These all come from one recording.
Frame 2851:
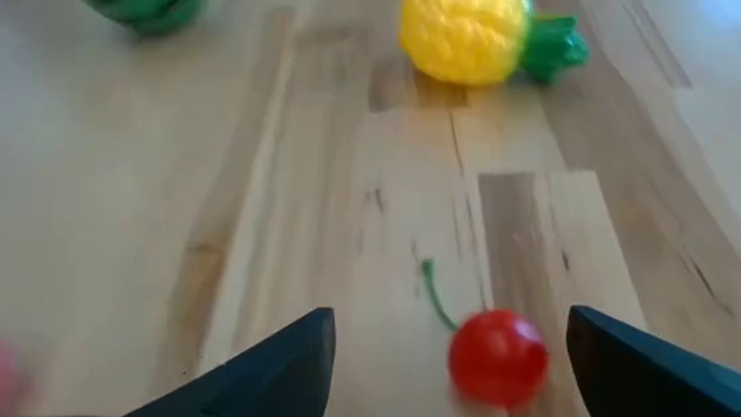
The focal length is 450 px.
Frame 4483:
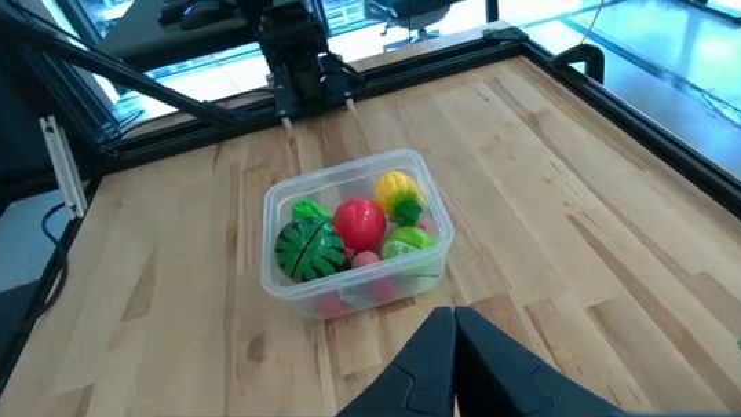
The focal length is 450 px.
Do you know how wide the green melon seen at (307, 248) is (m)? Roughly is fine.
0.06
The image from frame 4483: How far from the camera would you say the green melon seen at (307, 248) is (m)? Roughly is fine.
0.38
